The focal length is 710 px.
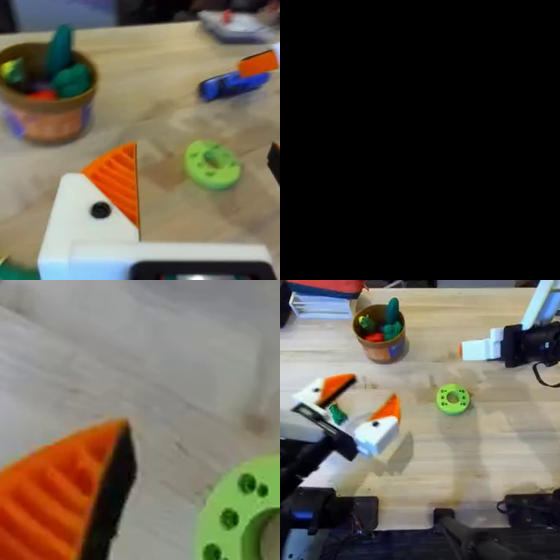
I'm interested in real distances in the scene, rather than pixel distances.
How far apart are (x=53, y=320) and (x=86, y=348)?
3.2cm

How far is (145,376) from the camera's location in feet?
1.333

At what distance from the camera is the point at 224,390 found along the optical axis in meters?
0.379

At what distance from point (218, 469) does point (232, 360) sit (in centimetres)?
5.9

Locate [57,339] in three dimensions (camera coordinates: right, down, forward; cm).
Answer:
(-4.7, -4.8, 44.3)

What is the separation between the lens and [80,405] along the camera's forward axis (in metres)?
0.425

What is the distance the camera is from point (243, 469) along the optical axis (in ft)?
1.132

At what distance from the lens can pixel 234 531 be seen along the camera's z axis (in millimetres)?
341

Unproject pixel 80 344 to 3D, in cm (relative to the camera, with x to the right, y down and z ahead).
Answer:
(-3.3, -4.4, 43.3)

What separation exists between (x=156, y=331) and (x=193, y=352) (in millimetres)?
28

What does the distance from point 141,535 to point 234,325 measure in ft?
0.406

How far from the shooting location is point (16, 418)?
0.447 metres

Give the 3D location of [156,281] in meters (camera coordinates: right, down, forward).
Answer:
(0.010, -0.080, 0.414)

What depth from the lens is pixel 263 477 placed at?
338mm

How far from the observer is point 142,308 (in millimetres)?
415

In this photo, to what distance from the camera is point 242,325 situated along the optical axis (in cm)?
38.0
